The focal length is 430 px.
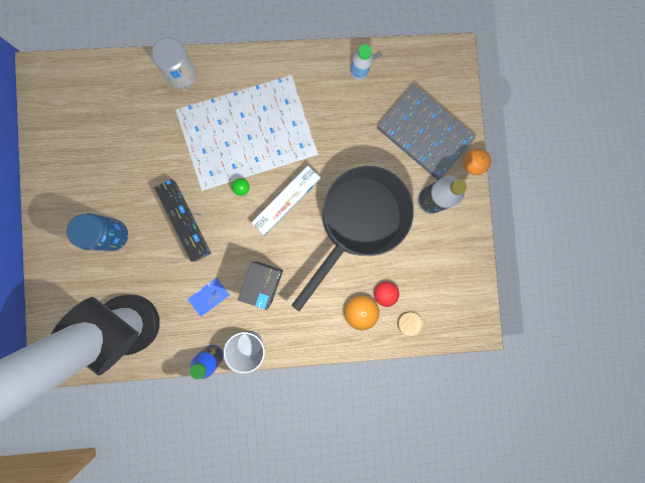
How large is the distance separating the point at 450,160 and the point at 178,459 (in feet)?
4.906

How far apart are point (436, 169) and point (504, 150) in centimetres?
91.1

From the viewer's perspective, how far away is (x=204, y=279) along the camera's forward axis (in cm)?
103.5

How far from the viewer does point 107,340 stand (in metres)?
0.805

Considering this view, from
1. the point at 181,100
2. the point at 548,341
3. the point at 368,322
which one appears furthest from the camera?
the point at 548,341

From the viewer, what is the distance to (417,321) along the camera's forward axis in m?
1.034

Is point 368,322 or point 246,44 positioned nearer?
point 368,322

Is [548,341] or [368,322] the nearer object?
[368,322]

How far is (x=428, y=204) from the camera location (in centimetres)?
100.0

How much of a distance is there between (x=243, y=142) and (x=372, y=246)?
1.330 ft

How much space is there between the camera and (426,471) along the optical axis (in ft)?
5.651

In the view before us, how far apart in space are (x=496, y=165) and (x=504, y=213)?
20.5 cm

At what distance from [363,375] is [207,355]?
951 mm

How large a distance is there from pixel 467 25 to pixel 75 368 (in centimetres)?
187.8

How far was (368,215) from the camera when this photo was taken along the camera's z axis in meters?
1.059

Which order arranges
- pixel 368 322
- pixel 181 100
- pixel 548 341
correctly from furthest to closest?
1. pixel 548 341
2. pixel 181 100
3. pixel 368 322

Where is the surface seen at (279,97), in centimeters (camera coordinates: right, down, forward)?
(-10.6, -35.7, 106.5)

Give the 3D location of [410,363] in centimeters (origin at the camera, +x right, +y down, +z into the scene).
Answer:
(35.6, 49.4, 174.0)

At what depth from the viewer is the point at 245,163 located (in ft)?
3.455

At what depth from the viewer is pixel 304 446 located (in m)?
1.702

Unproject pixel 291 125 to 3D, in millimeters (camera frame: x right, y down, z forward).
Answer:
(-76, -287, 1064)

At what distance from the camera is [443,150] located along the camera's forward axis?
106.1 cm

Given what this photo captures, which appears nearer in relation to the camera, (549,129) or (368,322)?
(368,322)
